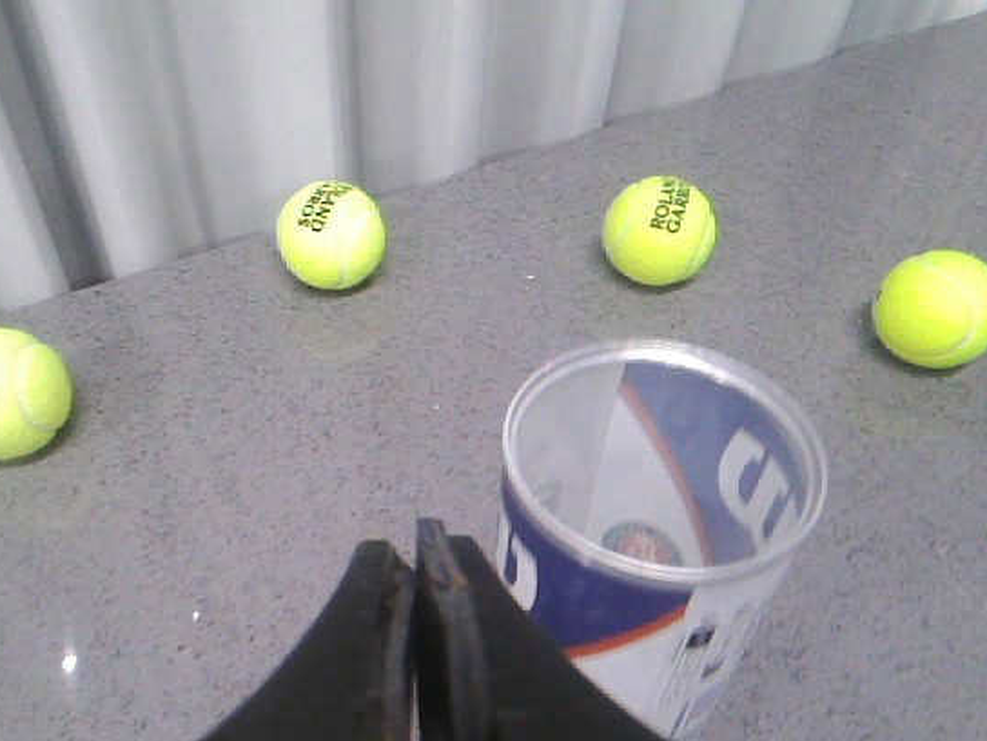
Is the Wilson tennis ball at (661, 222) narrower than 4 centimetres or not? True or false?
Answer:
False
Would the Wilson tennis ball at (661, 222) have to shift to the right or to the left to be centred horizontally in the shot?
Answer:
Left
